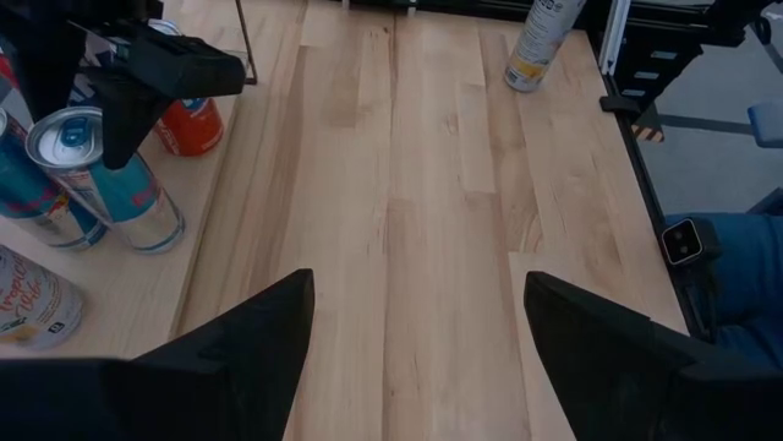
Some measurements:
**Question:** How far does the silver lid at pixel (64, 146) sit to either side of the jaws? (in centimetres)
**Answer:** 22.8 left

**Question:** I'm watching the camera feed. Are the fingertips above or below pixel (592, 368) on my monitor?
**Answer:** above

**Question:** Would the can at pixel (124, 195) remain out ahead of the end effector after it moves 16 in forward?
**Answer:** no

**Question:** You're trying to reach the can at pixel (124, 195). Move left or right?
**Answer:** left

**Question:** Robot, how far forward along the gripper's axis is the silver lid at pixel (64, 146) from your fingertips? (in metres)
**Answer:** 0.163

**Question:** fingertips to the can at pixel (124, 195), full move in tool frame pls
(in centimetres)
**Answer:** 21.3 left, 2.5 down, 18.6 forward

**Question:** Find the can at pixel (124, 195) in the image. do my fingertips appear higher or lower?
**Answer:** lower

